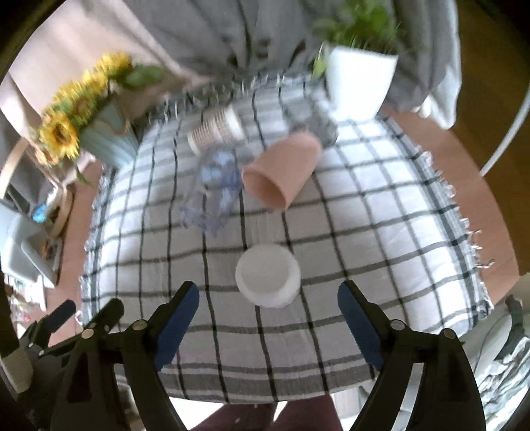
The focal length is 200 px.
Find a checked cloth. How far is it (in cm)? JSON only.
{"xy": [364, 232], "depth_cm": 25.0}
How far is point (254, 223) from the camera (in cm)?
27.9
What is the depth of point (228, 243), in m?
0.273
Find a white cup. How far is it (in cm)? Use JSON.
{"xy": [267, 276], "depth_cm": 18.3}
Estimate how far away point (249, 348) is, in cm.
21.2
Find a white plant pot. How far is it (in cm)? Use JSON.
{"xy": [358, 83], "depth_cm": 26.2}
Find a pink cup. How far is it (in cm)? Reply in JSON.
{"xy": [282, 169], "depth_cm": 23.1}
